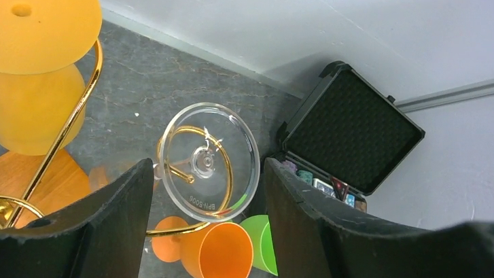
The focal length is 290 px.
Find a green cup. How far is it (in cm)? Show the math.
Location: (256, 223)
Edges: (253, 216), (264, 270)
Size in the image = sqrt((264 - 253)**2 + (270 - 216)**2) = 55 px
True size ~ 7.5 cm
Distance = focal length * true size / size in the image = 290 * 7.5 / 55 = 39.5 cm
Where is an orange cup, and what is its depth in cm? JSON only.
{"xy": [216, 250], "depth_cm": 41.6}
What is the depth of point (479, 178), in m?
0.630
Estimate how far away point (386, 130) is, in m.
0.664
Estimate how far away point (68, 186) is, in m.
0.412
